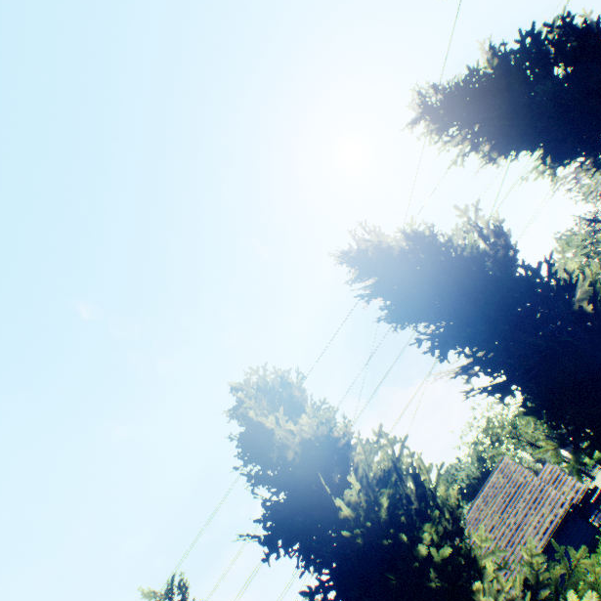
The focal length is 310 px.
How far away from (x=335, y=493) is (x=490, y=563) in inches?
111

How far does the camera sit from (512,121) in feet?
26.3

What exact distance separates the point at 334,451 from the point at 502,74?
416 inches

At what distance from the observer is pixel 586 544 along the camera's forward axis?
1783cm

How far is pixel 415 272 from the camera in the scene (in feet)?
24.0

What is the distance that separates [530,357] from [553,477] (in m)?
22.6

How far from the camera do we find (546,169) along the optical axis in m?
8.68

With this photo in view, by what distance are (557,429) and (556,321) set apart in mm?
2058

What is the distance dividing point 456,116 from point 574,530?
78.4ft

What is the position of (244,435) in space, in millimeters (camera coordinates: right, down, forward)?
(-1424, 3449, 7960)

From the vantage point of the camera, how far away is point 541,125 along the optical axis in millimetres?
7321

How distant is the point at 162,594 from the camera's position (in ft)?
27.1

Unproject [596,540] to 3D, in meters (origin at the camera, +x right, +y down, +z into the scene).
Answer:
(16.70, 13.58, 17.69)

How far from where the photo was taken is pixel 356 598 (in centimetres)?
524

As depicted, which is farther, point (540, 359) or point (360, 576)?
point (540, 359)

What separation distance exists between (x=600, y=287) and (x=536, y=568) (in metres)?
4.85

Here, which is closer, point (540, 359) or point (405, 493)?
point (540, 359)

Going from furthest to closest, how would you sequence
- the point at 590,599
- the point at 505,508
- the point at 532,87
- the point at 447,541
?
the point at 505,508, the point at 532,87, the point at 447,541, the point at 590,599

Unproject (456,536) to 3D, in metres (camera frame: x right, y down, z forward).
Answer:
(3.01, 4.55, 6.04)

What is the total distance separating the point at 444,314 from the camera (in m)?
6.44

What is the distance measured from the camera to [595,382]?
215 inches

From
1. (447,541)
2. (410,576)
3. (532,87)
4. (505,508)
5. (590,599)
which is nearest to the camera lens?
(590,599)

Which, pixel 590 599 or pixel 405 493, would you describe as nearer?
pixel 590 599
